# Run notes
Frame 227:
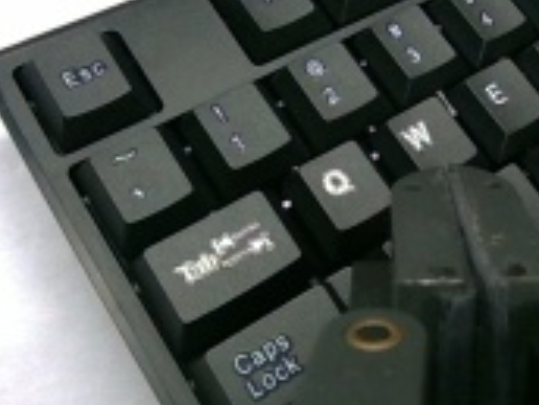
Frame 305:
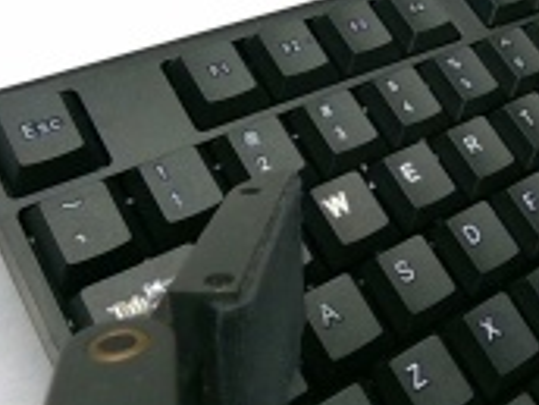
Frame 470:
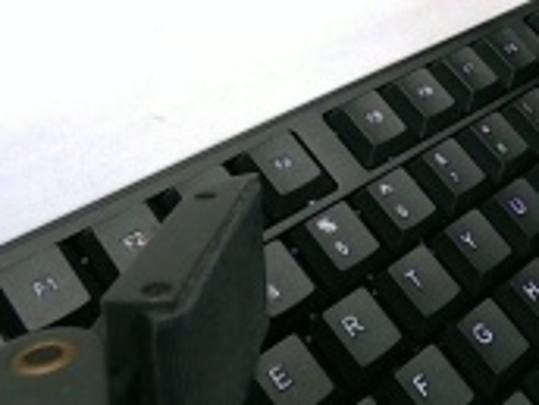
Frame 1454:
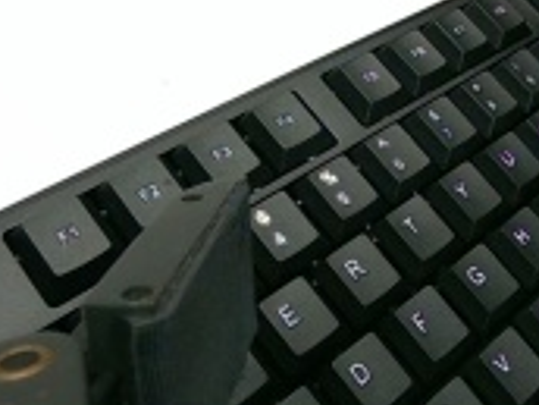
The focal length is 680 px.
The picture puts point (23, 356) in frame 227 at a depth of 12.7 cm.
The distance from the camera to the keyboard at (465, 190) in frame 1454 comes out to 16.9 cm.
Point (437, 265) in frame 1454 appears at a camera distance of 16.0 cm.
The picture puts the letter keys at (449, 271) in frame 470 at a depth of 15.8 cm.
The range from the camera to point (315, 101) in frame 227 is 12.4 cm.
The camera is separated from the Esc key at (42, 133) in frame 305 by 14.0 cm.
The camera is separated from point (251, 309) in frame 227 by 11.4 cm.
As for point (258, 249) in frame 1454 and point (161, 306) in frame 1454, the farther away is point (258, 249) in frame 1454.
